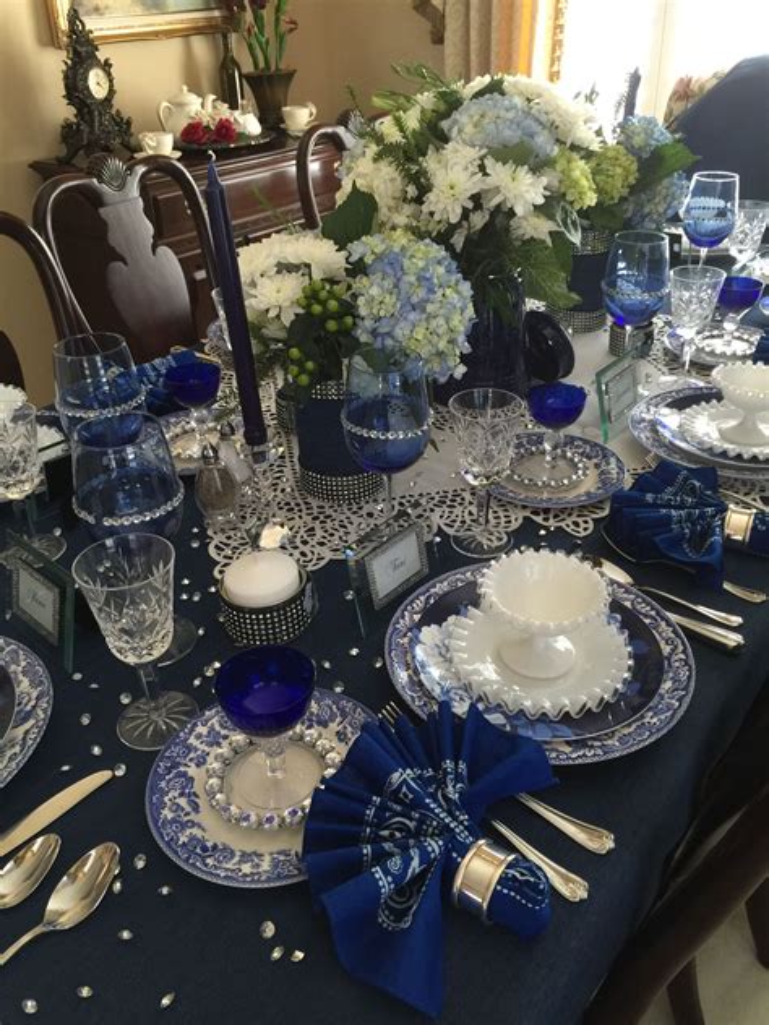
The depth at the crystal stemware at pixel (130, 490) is one hundred twenty-three centimetres.
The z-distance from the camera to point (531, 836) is ninety-nine centimetres.
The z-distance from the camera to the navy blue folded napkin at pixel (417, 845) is ninety-four centimetres.
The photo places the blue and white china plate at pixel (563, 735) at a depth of one hundred five centimetres.
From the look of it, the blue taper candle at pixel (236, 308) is one hundred twenty-seven centimetres from the camera.
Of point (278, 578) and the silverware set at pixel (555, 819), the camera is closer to the silverware set at pixel (555, 819).
